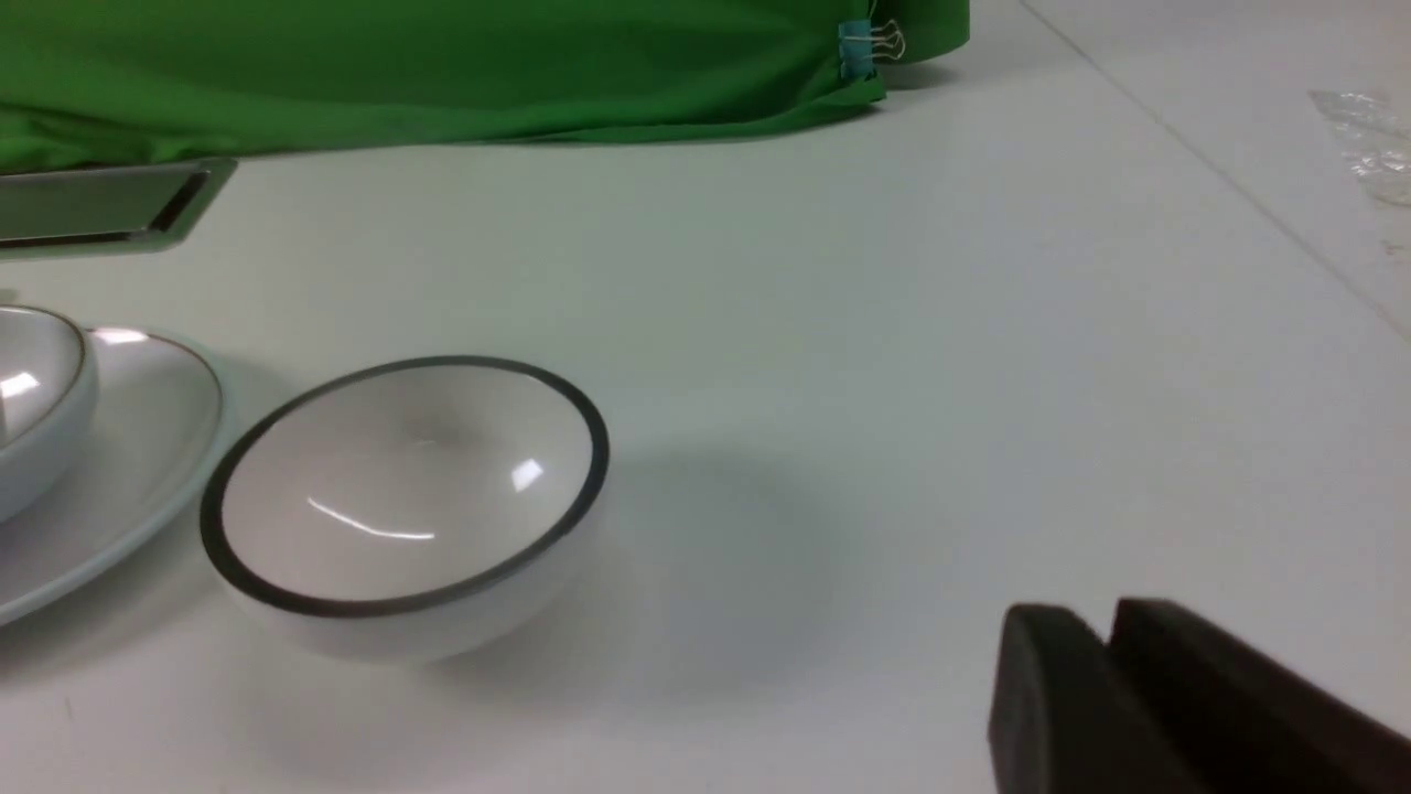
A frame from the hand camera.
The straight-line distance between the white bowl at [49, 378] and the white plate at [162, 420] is 4.1 cm.
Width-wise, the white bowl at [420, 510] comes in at 11.1 cm.
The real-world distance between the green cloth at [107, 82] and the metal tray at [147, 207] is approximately 9.8 cm.
